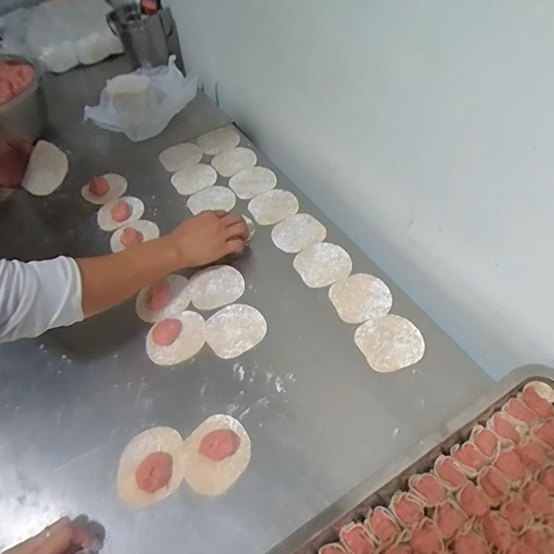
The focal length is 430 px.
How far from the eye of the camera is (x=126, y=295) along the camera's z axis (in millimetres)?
586

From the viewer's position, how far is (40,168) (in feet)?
2.162

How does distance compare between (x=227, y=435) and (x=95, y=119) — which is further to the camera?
(x=95, y=119)

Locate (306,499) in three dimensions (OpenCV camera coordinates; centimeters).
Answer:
(3.3, 24.7, 47.3)

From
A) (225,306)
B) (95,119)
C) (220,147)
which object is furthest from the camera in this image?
(95,119)

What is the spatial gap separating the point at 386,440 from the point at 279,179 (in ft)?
1.599

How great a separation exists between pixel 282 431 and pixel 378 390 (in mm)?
130

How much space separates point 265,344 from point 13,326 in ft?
0.982

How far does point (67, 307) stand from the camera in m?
0.496

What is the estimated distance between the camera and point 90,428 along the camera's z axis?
54.1cm

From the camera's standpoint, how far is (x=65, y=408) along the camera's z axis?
555mm

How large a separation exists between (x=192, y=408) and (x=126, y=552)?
0.162 m

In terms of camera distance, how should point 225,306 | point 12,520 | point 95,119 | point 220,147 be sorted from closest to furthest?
point 12,520
point 225,306
point 220,147
point 95,119

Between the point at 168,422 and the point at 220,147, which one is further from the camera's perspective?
the point at 220,147

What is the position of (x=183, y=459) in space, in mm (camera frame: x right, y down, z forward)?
(-109, 214, 499)

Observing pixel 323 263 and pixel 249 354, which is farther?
pixel 323 263

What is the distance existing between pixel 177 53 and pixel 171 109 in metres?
0.271

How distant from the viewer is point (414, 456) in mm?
439

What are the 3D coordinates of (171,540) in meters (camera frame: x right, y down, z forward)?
(-0.111, 0.279, 0.451)

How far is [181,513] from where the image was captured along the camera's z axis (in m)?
0.465

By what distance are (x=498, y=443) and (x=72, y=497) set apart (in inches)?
18.89

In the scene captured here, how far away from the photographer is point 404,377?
541 mm

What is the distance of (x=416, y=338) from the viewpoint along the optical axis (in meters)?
0.572
